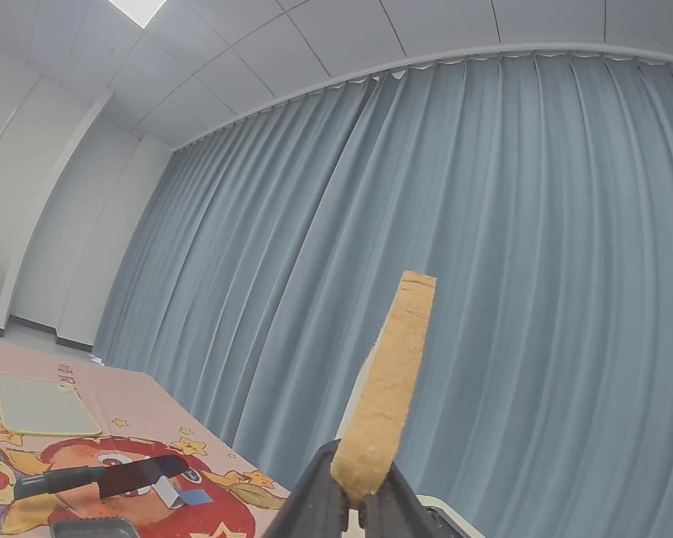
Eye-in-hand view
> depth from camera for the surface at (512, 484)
It's roughly 24.3 inches from the lens.
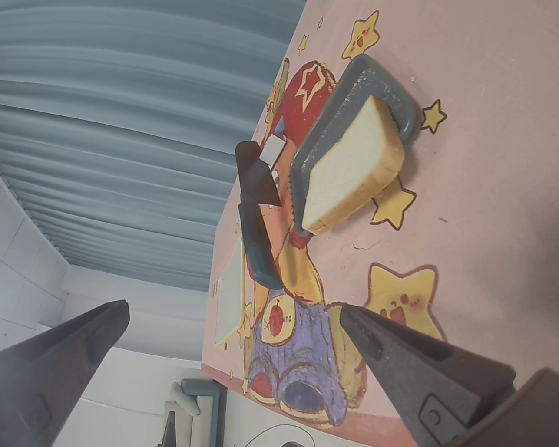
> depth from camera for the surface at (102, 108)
It's roughly 33.5 inches from the lens.
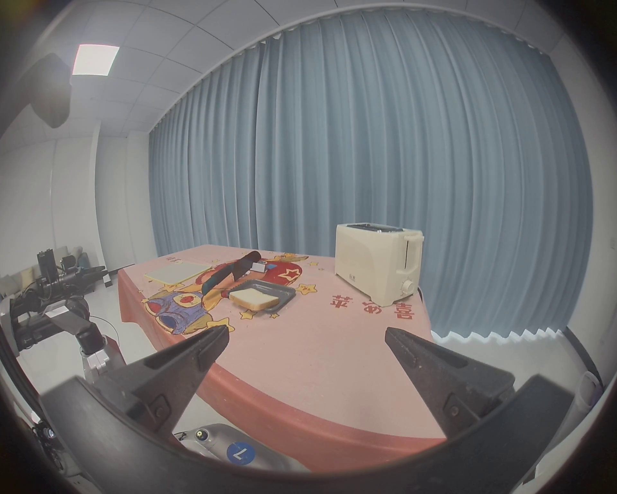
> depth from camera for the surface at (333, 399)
It's roughly 6.0 inches from the lens.
